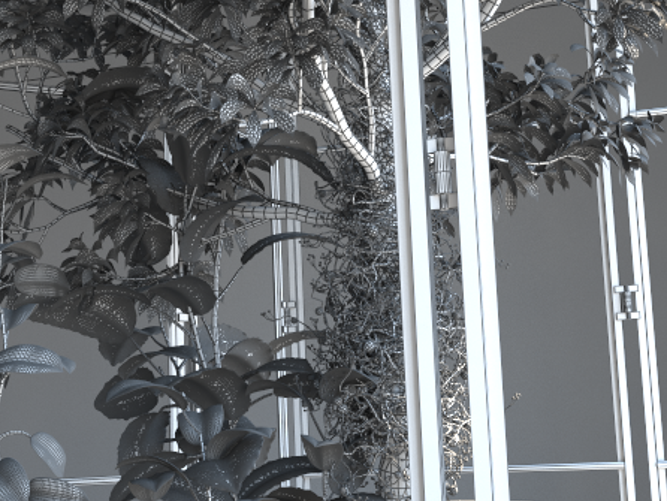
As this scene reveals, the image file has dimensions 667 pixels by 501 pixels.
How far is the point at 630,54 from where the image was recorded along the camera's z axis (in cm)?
252

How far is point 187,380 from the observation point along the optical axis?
2954 mm

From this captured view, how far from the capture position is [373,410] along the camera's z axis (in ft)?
9.18

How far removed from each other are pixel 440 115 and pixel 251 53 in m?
1.36

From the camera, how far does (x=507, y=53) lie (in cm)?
804

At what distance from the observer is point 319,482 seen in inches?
319

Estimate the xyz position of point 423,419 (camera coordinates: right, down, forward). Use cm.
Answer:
(13, 24, 194)

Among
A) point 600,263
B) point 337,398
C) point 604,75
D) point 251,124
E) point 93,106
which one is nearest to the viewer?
point 251,124

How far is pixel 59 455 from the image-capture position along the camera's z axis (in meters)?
2.29

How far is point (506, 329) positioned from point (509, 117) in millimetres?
4586

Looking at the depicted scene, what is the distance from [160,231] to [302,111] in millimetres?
928

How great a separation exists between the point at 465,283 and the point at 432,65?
1077 millimetres

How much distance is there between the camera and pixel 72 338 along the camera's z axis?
28.8ft

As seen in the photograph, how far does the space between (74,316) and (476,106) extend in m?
1.54

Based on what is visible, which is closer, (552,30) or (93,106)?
(93,106)

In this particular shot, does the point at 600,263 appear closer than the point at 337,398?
No

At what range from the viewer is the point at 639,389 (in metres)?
7.56

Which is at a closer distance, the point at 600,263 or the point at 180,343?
the point at 180,343

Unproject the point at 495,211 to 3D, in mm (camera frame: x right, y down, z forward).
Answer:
(441, -106, 3618)

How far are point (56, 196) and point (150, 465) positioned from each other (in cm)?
611

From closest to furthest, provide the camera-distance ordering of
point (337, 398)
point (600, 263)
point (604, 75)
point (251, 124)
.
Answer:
point (251, 124) < point (337, 398) < point (604, 75) < point (600, 263)

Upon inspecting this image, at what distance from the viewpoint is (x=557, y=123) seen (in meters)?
3.38

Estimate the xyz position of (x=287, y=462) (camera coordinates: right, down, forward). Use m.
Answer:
(-0.10, 0.48, 3.00)
